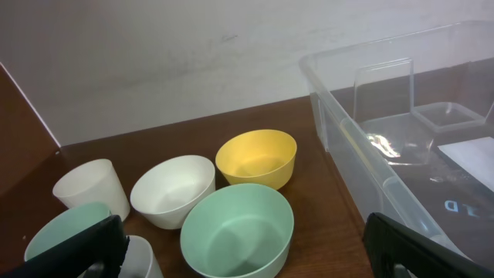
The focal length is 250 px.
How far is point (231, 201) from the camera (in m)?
0.309
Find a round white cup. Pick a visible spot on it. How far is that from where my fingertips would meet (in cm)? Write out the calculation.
Where the fingertips would meet: pixel (245, 228), depth: about 9.5 cm
Round white cup: pixel (175, 184), depth: about 39.3 cm
Forward = object depth - fingertip depth = 39.3 - 9.5 = 29.8 cm
Right of the fingertips: about -11.3 cm
Down from the fingertips: about 3.8 cm
Total distance = sqrt(forward^2 + right^2 + down^2) = sqrt(29.8^2 + (-11.3)^2 + 3.8^2) = 32.1 cm
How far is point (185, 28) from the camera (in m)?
0.542
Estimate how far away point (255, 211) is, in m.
0.312
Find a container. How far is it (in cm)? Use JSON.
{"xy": [402, 87], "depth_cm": 43.2}
